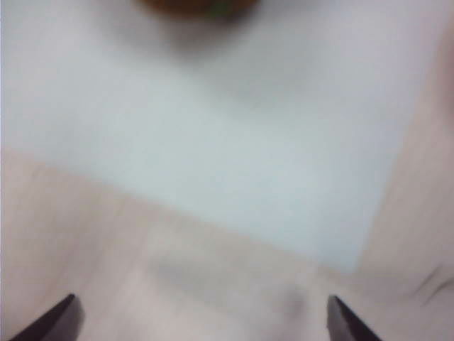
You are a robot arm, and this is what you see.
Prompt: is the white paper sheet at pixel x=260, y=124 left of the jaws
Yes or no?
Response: No.

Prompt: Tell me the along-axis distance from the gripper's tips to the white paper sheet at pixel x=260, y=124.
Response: About 4.4 cm.

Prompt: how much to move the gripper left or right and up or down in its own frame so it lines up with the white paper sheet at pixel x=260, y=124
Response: Right by 1.9 cm and up by 3.8 cm.

